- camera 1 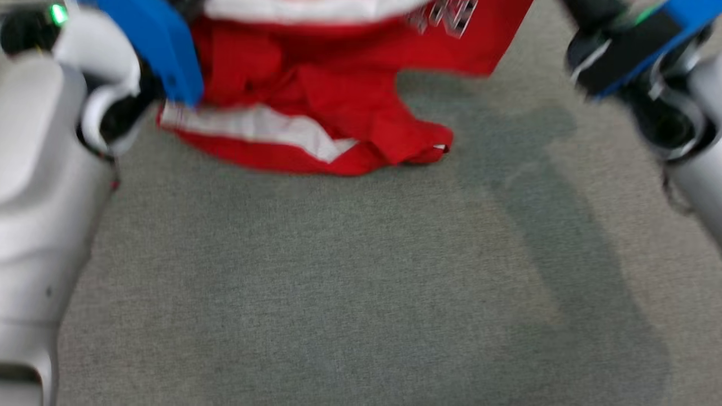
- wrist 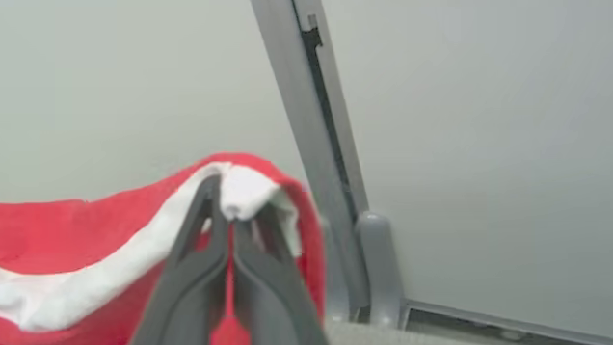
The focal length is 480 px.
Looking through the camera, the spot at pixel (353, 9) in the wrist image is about 448 mm away.
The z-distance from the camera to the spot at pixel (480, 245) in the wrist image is 578 mm.
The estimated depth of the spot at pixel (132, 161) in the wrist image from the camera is 698 mm.
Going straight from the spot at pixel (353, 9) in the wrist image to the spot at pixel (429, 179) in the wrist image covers 209 mm.
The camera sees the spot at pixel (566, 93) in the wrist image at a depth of 434 mm.
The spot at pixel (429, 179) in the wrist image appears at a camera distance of 545 mm.
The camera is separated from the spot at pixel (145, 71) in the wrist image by 571 mm.
